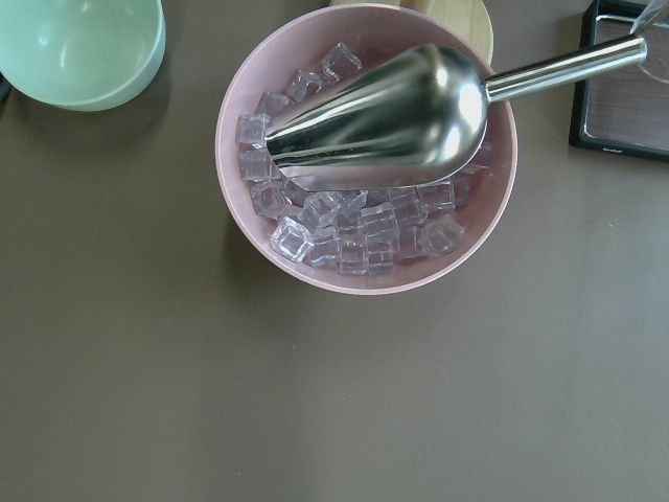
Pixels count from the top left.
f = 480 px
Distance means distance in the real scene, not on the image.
**I'd like to know the distance between point (203, 176) and point (171, 152). A rough figure will do.**
~3 centimeters.

**Estimate, in the real 3D scene, the distance from point (70, 449) to point (592, 91). A rough figure will do.**
~52 centimeters.

**how far away is point (592, 91) from the camera in this shot
A rough figure will do.**
~41 centimeters.

**Quick check: how far is point (442, 480) from point (140, 387)? A rough figure will do.**
~25 centimeters.

**How far is point (203, 176) from me, looking through this camera? A rough figure will do.**
~41 centimeters.

**Report the depth value at point (88, 383). A rough figure will do.**
~39 centimeters.

